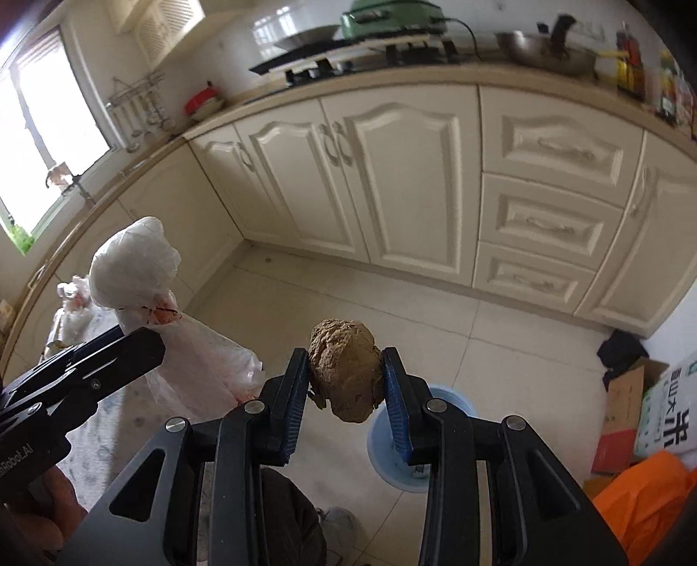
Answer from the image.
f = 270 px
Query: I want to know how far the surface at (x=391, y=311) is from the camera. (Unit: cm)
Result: around 95.6 centimetres
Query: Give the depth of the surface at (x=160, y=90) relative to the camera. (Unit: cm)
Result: around 101.9 centimetres
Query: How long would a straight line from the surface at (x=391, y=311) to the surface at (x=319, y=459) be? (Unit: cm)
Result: around 56.3 centimetres
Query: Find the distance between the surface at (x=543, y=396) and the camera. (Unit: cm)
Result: around 59.9 centimetres
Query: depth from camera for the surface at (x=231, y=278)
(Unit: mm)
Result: around 1313 millimetres
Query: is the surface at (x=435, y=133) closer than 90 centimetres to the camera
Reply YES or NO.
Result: YES
